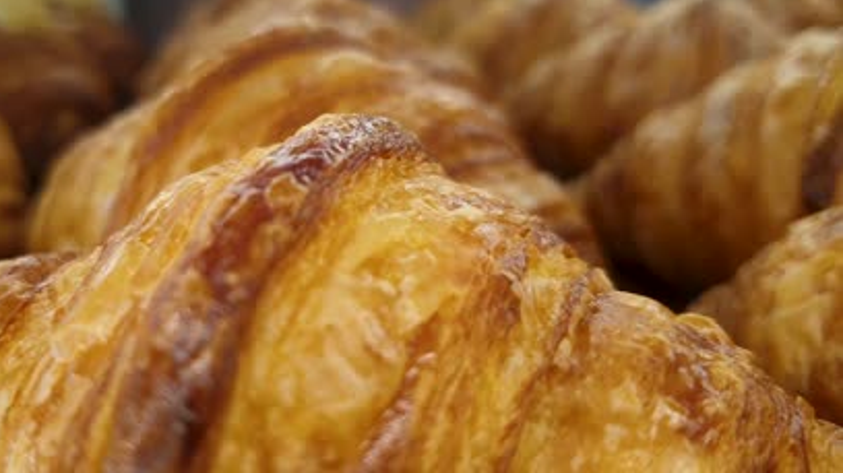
> Find the depth of the croissant at x=275, y=100. Report lengths in cm.
approx. 36.3 centimetres
> Find the depth of point x=151, y=141. Report lengths in cm.
approx. 35.6 centimetres
> Find the depth of point x=767, y=341. Report lengths in cm.
approx. 33.5 centimetres
> Find the depth of point x=319, y=83. Report lengths in cm.
approx. 36.8 centimetres
> Find the depth of point x=558, y=319. Report lengths in cm.
approx. 28.5 centimetres
> How far is point x=767, y=341 away from the croissant at x=275, y=100 in cm?
approx. 11.4 centimetres
> In three-dimensional space, how far apart are point x=151, y=141 and point x=319, y=83 in cm?
approx. 3.9 centimetres
